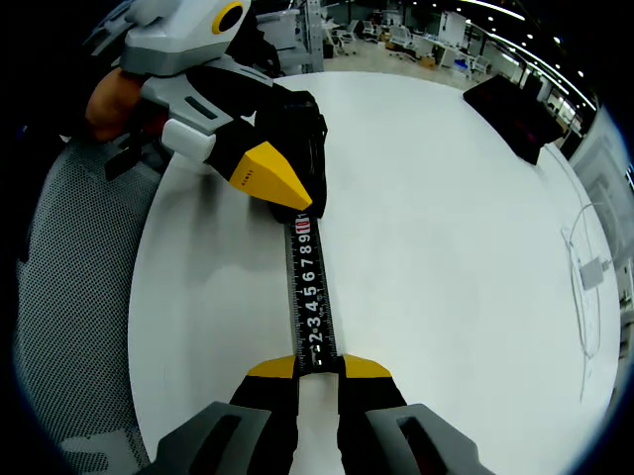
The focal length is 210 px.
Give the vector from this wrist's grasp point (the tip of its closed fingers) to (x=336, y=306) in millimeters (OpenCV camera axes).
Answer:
(8, -23, 18)

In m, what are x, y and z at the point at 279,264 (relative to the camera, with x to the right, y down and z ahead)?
(-0.030, 0.010, 0.158)

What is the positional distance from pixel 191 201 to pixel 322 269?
169mm

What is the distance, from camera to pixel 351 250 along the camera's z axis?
161mm

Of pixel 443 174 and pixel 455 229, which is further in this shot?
pixel 443 174

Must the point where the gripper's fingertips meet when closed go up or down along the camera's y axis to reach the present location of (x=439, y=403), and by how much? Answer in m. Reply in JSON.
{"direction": "down", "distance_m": 0.052}

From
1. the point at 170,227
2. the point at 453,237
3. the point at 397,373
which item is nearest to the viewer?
the point at 397,373

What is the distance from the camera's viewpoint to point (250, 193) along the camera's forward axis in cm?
12.5

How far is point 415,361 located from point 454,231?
4.66 inches

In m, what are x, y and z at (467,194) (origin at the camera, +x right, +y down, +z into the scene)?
(0.159, -0.062, 0.180)

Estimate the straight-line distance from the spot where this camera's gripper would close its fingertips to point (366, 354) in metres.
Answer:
0.029

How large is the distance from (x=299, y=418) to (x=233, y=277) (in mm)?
117

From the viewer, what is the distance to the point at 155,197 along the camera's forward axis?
20.7cm

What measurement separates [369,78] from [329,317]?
459mm

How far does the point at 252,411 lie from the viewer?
5.3cm

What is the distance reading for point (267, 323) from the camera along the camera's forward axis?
14.0cm

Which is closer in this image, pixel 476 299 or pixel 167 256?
pixel 476 299

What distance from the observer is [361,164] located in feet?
0.653

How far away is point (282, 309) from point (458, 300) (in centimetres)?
13.7

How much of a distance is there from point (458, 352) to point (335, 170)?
0.650 feet

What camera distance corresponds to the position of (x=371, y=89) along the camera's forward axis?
288 mm

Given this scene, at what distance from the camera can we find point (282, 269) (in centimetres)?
15.7

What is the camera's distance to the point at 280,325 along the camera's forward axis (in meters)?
0.139

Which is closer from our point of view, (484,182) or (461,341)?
(461,341)

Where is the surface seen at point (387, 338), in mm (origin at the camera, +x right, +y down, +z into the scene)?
(48, 61, 132)

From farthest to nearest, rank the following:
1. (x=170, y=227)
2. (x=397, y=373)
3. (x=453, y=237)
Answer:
(x=170, y=227) → (x=453, y=237) → (x=397, y=373)

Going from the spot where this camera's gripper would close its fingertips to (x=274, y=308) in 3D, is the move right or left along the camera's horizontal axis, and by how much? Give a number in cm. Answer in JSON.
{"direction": "left", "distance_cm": 3.6}
